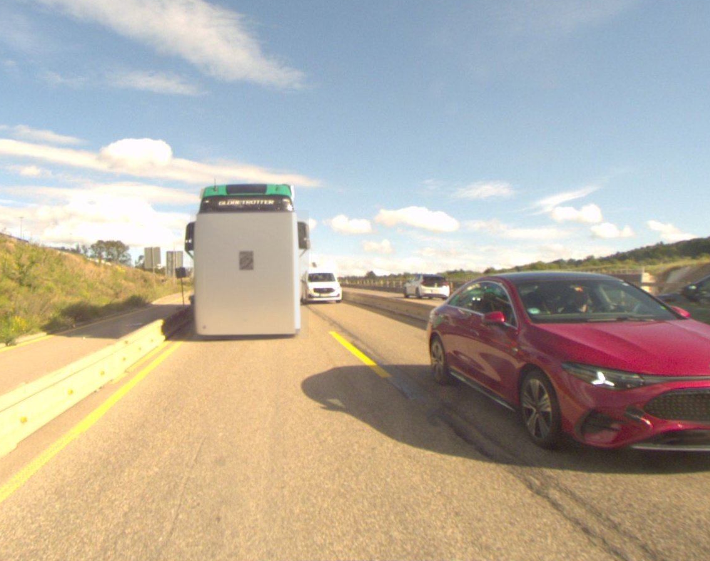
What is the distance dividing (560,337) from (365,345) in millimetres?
7014

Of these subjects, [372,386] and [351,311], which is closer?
[372,386]

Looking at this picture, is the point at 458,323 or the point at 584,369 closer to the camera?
the point at 584,369

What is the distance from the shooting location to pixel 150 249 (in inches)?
1674

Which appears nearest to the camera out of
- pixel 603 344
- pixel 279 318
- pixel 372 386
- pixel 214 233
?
pixel 603 344

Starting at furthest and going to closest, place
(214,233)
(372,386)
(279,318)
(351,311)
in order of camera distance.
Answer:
(351,311) > (214,233) > (279,318) > (372,386)

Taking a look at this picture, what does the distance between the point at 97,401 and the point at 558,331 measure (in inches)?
226

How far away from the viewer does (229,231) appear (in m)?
14.5

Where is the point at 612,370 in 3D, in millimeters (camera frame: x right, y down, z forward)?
(2129, 768, 5297)

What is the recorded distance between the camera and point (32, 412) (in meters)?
5.38

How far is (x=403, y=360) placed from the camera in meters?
10.7

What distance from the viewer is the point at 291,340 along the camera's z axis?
13.9m

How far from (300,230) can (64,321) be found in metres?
8.80

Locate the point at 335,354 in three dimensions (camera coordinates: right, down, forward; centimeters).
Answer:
(-48, 147, 1145)

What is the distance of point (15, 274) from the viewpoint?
23.6 metres

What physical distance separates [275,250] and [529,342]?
8.52 metres

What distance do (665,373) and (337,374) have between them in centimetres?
498

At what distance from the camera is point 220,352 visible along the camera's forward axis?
1192 centimetres

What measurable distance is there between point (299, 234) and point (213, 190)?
2.68 meters

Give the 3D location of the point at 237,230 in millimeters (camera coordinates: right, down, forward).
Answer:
(-3163, -1288, 14508)

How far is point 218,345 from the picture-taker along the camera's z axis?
42.2 feet

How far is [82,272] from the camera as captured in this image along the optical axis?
3904cm

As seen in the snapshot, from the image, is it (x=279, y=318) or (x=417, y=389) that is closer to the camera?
(x=417, y=389)
